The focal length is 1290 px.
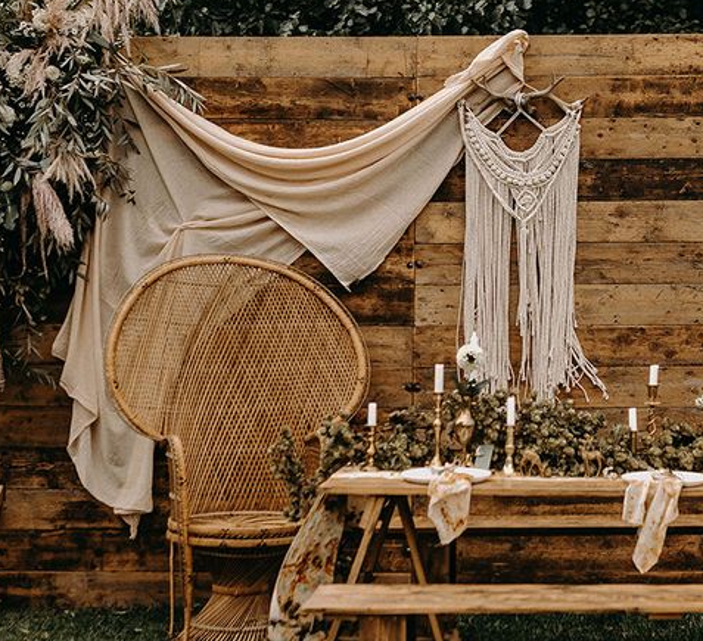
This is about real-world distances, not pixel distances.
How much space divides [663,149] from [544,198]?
20.4 inches

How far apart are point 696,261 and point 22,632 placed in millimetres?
2940

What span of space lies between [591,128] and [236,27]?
3.98m

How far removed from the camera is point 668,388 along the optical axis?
16.7 ft

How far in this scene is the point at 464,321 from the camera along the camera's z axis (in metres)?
5.07

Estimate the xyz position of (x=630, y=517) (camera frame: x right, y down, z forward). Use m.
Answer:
(0.79, 0.56, 3.66)

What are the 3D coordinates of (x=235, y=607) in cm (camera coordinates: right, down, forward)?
(-42, 105, 476)

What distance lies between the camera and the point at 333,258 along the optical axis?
511 cm

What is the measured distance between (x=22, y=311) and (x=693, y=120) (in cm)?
275

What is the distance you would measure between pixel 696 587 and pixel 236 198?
2.50 meters

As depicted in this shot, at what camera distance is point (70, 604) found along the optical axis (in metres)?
5.20

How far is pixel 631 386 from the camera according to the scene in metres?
5.09

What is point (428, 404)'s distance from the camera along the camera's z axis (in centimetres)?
513

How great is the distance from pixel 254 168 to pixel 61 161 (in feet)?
2.44

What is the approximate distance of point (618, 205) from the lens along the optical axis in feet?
16.7

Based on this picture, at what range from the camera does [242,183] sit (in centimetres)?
509

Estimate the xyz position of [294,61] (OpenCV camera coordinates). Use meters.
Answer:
(-0.23, -1.04, 5.13)

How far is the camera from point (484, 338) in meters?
5.05
